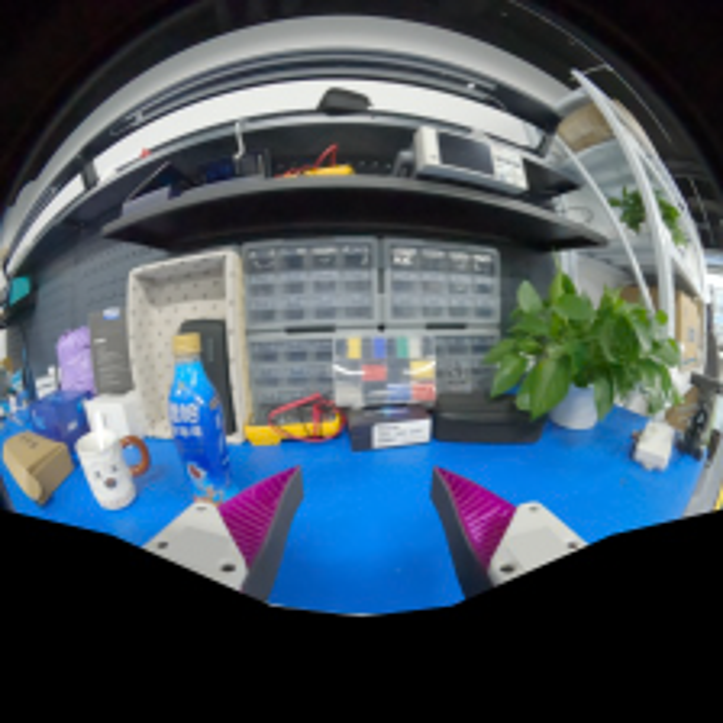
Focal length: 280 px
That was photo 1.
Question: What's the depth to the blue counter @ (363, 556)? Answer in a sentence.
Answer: The distance from the camera to the blue counter @ (363, 556) is 237 millimeters.

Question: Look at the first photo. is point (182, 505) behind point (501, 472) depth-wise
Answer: no

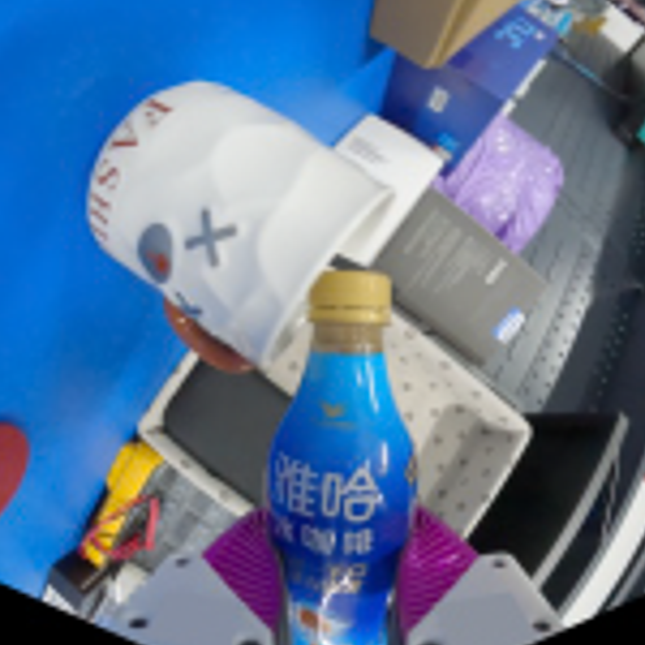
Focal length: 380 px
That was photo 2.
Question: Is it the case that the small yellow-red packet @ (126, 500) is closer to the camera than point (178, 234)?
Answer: no

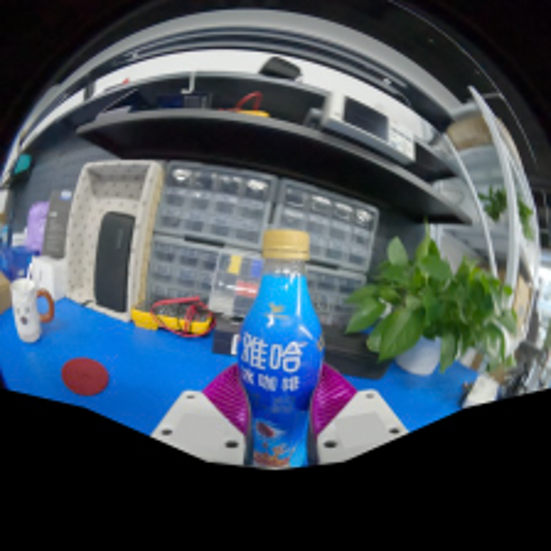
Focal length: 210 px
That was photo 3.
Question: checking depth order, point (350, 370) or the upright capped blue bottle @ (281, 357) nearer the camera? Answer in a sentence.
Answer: Out of point (350, 370) and the upright capped blue bottle @ (281, 357), closest to the camera is the upright capped blue bottle @ (281, 357).

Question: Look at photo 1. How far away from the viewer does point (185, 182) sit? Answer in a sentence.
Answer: Seen from the camera, point (185, 182) lies at a depth of 478 millimeters.

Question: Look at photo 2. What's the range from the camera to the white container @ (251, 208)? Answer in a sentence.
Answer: The white container @ (251, 208) appears at a camera distance of 99 millimeters.

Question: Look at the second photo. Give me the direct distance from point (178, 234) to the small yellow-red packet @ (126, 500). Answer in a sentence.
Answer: As the crow flies, point (178, 234) to the small yellow-red packet @ (126, 500) is 325 millimeters.

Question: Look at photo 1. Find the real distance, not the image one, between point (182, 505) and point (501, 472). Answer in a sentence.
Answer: Point (501, 472) lies at a distance from point (182, 505) of about 466 millimeters.

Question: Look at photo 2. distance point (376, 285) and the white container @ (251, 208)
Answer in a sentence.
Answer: Taking depth into account, point (376, 285) and the white container @ (251, 208) are 42 millimeters apart.

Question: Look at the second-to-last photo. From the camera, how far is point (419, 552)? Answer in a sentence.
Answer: Point (419, 552) sits 95 millimeters from the camera.

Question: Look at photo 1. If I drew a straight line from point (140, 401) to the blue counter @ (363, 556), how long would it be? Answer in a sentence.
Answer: The blue counter @ (363, 556) lies at a distance from point (140, 401) of about 516 millimeters.

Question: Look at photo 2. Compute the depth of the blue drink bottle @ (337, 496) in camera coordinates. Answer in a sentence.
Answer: Along the camera's viewing axis, the blue drink bottle @ (337, 496) is 96 millimeters out.

